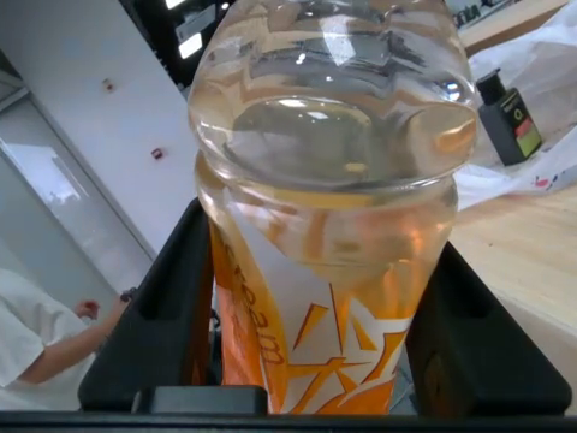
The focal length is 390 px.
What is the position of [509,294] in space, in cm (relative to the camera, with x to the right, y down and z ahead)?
(19.5, 6.9, 35.7)

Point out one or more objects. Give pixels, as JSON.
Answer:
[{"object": "bottle", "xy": [328, 241]}]

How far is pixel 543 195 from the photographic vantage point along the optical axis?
17.50 inches

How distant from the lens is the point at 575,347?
0.280m

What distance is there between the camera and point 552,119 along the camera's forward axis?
1.897 feet

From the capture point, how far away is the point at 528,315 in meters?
0.326

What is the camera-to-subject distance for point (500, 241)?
1.395 feet

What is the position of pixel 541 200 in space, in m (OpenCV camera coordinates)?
(0.275, -0.018, 0.441)

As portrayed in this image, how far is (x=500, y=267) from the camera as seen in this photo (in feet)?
1.282

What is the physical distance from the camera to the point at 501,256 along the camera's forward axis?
0.403 metres

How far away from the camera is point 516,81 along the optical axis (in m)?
0.592
